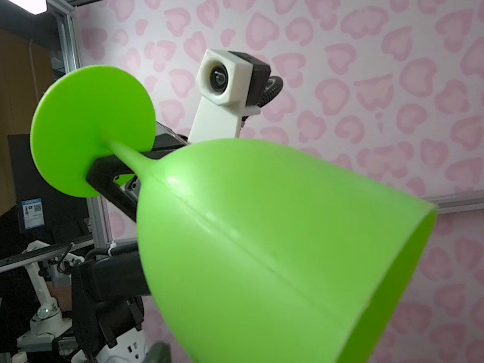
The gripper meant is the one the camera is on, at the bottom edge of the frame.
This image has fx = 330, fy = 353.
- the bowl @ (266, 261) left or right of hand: right
